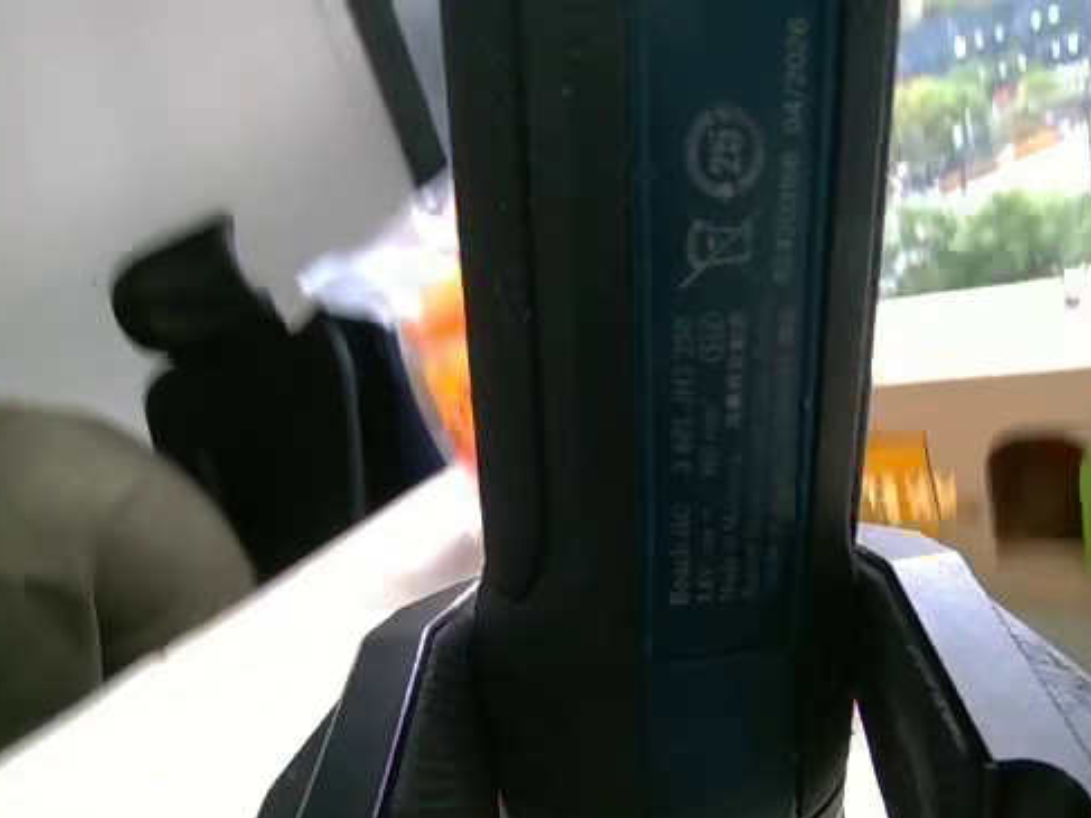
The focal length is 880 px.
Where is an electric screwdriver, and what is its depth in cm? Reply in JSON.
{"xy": [666, 263], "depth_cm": 6.1}
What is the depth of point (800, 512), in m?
0.071
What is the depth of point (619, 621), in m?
0.071
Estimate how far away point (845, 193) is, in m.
0.062
